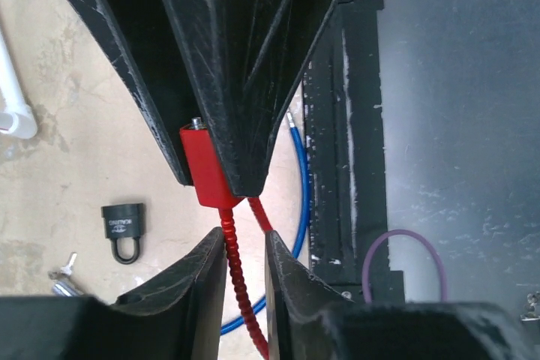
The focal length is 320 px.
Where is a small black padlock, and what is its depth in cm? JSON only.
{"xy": [124, 220], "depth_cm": 45.9}
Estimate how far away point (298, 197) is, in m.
0.472
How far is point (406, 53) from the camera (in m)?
0.467
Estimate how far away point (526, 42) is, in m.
0.458
